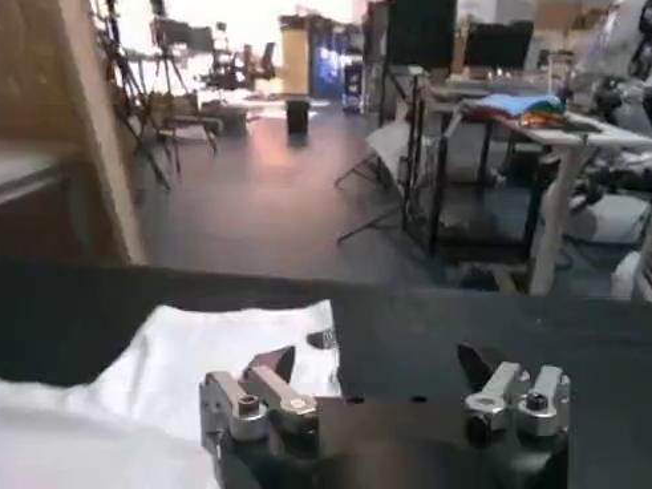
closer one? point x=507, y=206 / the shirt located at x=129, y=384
The shirt located at x=129, y=384 is closest.
